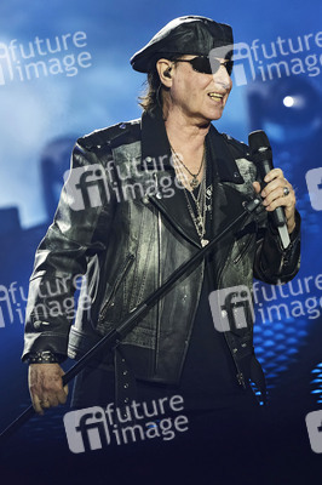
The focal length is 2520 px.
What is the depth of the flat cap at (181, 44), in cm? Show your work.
Endpoints: (130, 59), (233, 36)
Real span ~ 22.9 cm
Span in the image = sqrt((233 - 130)**2 + (59 - 36)**2) = 106 px
Depth = focal length * real span / span in the image = 2520 * 22.9 / 106 = 544.4 cm
